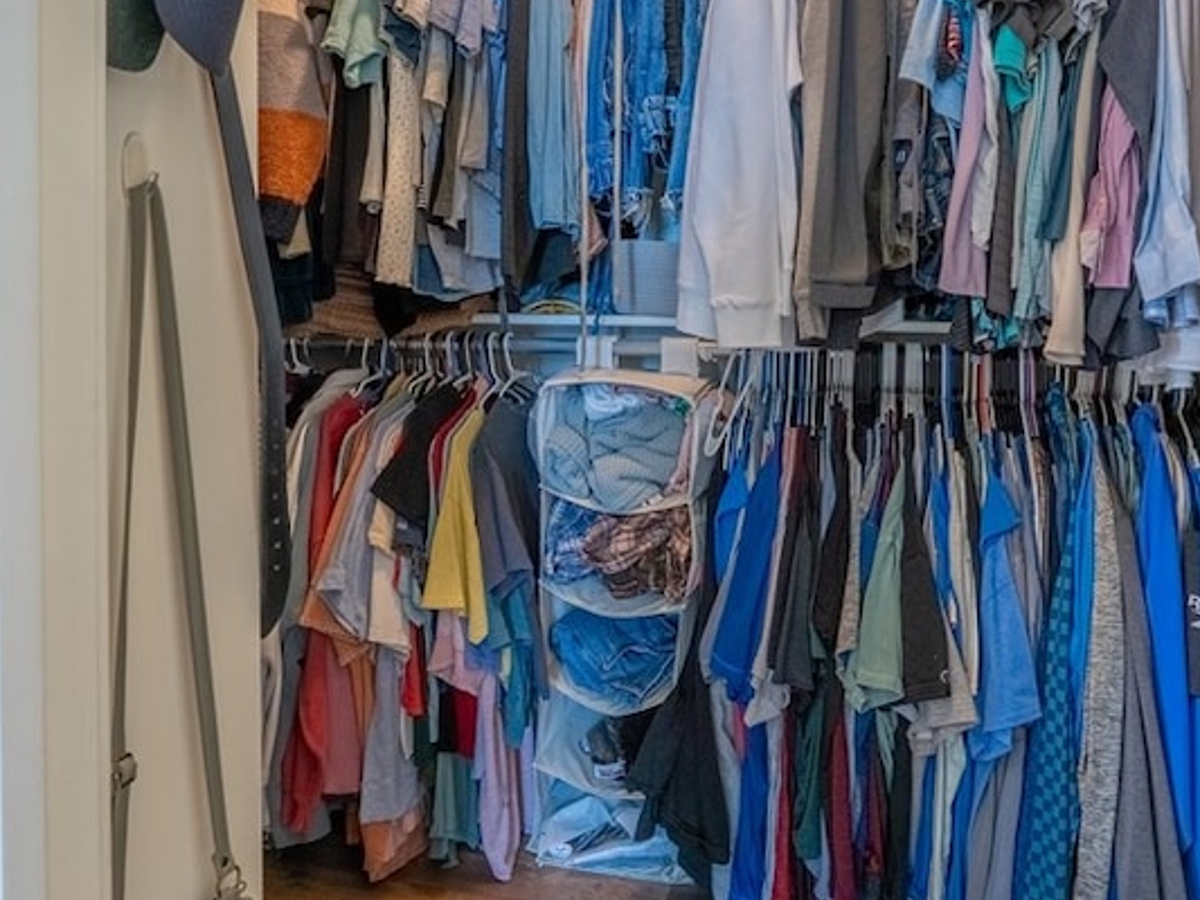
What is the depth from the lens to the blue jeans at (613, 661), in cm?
164.6
